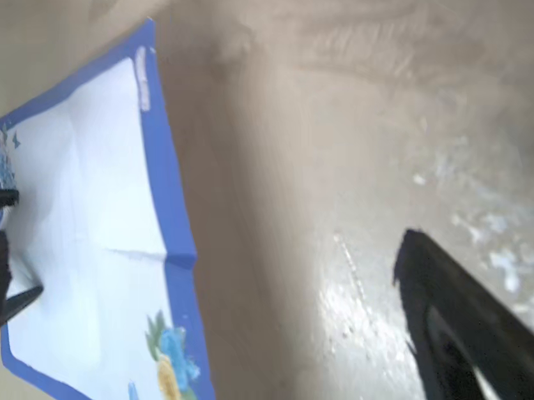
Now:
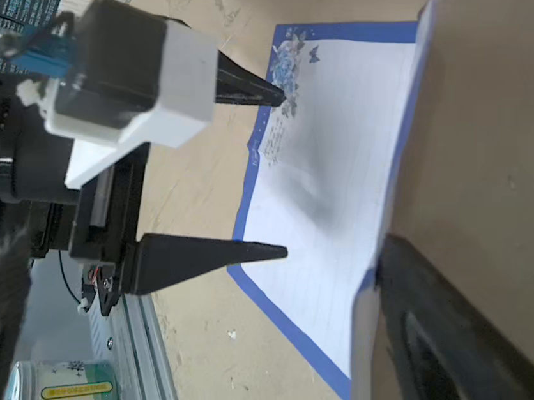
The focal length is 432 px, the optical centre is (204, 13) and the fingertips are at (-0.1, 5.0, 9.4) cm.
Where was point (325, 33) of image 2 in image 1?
[18, 117]
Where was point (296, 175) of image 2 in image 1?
[40, 247]
